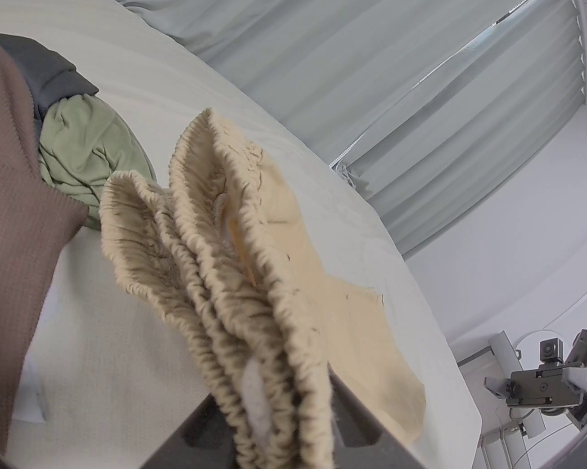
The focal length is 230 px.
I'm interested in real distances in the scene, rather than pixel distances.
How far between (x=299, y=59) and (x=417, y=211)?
1401 millimetres

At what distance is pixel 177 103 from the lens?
0.357 m

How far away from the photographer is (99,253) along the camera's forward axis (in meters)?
0.134

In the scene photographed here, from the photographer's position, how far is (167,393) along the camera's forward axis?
11.7 cm

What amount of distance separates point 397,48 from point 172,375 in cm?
139.6

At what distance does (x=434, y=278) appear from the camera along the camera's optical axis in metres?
1.911

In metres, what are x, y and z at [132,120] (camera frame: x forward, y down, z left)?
(0.238, -0.146, 0.201)

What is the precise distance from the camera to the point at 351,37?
0.859 m

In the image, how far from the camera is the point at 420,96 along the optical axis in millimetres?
1103

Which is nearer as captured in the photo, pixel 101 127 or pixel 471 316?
pixel 101 127

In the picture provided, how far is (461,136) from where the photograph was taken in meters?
1.326

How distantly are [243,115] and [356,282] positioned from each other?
1.849 ft

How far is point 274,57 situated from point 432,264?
201.1 cm

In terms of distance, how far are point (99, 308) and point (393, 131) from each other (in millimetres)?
1531

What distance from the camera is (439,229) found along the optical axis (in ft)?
6.412

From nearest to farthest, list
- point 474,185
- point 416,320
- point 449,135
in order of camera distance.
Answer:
point 416,320 < point 449,135 < point 474,185

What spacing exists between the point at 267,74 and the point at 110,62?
2.711 feet

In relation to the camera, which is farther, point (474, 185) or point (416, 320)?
point (474, 185)

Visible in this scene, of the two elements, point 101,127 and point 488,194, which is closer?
point 101,127

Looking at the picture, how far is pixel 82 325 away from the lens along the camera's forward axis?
101mm

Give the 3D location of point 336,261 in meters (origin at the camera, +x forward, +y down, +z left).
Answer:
(0.456, 0.053, -0.086)

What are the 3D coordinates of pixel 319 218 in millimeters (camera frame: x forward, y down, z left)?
(541, -38, -61)

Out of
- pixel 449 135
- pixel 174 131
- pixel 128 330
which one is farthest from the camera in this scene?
pixel 449 135
